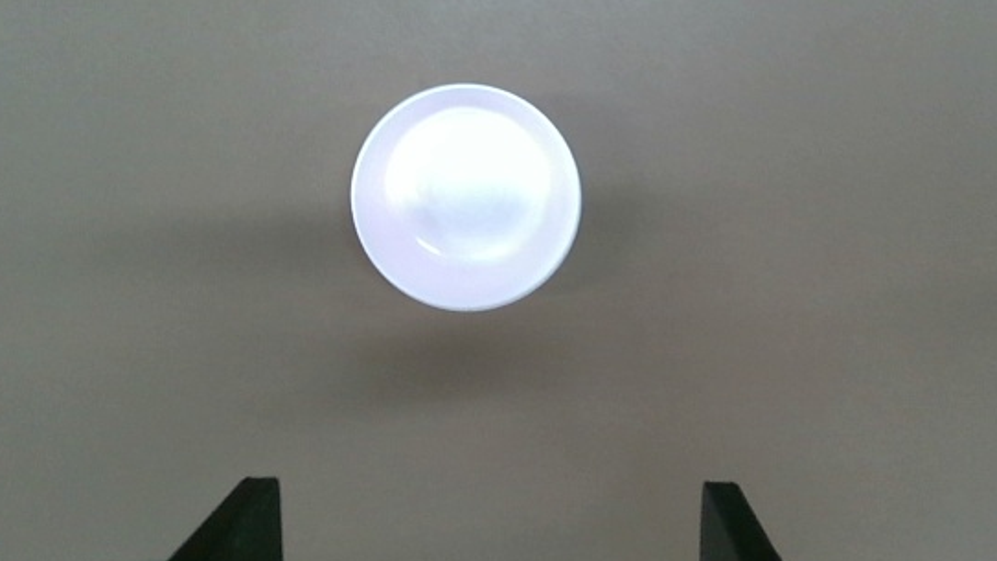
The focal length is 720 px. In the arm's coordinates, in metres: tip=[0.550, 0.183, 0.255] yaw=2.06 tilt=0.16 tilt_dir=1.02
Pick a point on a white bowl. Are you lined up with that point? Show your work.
White bowl: pixel (466, 190)
Spot straight below the gripper: (485, 233)
Error right in the picture ≈ -0.010 m
Error up in the picture ≈ 0.026 m
Picture right, in the arm's axes = (cos(yaw), sin(yaw)) = (cos(2.06), sin(2.06)) = (-0.470, 0.883)
Picture up, in the arm's axes = (-sin(yaw), cos(yaw)) = (-0.883, -0.470)
Move = error right × picture right + error up × picture up = -0.010 × (-0.470, 0.883) + 0.026 × (-0.883, -0.470) = (-0.018, -0.021) m
New position = tip + move = (0.550, 0.183) + (-0.018, -0.021) = (0.532, 0.162) m
Distance to move = √((-0.018)² + (-0.021)²) = 0.028 m
Lined up (within 0.02 m)? 0.028 ≥ 0.02, so no
